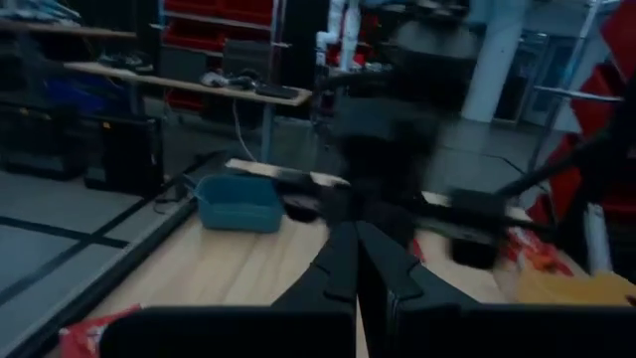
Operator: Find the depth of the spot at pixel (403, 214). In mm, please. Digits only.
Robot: 219
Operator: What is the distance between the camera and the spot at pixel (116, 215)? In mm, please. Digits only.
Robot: 2049
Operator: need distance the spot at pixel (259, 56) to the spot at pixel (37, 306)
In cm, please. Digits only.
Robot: 238.7
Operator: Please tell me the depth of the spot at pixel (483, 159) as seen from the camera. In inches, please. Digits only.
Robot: 157.9
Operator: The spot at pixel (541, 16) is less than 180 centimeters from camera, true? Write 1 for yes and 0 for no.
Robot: 0
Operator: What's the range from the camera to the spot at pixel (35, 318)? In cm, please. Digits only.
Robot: 128.8
